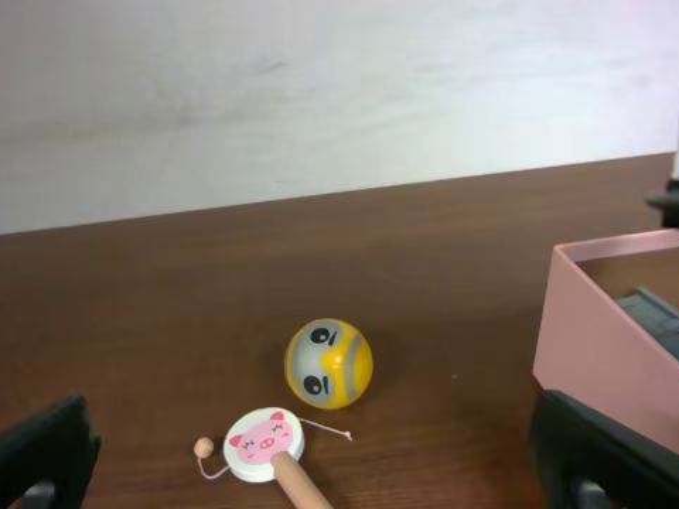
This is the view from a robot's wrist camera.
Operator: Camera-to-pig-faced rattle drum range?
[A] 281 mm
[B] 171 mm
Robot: [A] 281 mm
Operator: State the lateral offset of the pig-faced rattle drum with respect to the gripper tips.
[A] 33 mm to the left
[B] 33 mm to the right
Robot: [A] 33 mm to the left
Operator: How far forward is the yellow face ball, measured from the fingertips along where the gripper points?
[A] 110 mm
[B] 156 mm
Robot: [B] 156 mm
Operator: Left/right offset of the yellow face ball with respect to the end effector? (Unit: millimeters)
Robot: 8 mm to the right
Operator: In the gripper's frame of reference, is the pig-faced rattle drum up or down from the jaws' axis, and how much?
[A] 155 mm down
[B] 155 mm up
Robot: [A] 155 mm down
